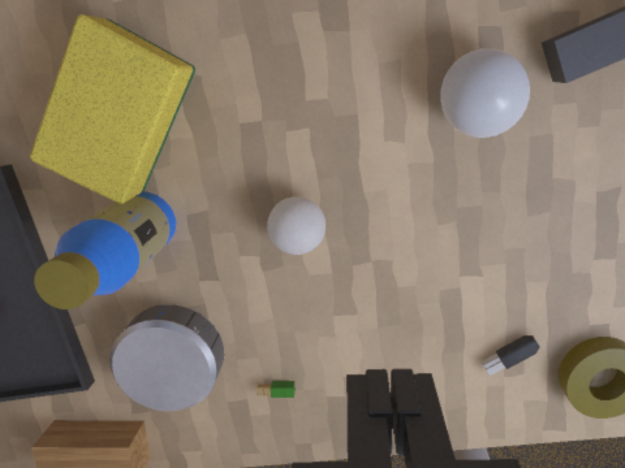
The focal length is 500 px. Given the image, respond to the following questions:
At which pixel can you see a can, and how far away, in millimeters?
[167,358], 402 millimeters

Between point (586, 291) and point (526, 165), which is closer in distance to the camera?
point (526, 165)

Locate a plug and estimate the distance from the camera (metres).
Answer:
[512, 354], 0.403 metres

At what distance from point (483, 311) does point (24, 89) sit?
38.9 centimetres

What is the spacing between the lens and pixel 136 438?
17.72 inches

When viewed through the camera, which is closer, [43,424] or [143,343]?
[143,343]

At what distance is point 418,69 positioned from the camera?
349 millimetres

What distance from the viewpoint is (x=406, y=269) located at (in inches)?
15.71

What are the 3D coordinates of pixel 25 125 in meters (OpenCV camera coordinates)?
(-0.210, -0.080, 0.385)

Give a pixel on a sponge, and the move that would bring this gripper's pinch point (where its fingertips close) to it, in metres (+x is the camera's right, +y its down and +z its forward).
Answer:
(111, 108), offset (-0.151, -0.124, 0.201)

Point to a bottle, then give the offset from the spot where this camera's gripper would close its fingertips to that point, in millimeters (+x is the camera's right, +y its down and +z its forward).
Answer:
(106, 251), offset (-143, -32, 174)

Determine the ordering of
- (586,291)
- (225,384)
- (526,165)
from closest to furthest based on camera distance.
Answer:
(526,165)
(586,291)
(225,384)

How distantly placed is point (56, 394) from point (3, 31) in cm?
29.1

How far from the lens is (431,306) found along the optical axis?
0.41 meters

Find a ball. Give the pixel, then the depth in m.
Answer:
[296, 225], 0.350 m

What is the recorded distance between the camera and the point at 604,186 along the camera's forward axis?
364 millimetres

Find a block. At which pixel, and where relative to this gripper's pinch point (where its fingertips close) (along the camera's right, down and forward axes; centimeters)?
(602, 42), offset (16.6, -16.6, 17.5)

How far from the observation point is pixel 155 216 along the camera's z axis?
37.0 cm

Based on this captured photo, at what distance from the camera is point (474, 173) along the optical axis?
1.212ft

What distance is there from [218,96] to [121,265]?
138mm

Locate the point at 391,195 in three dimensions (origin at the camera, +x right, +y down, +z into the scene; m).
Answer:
(0.061, -0.030, 0.380)

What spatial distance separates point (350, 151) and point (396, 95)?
0.05 m

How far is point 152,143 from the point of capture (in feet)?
1.16
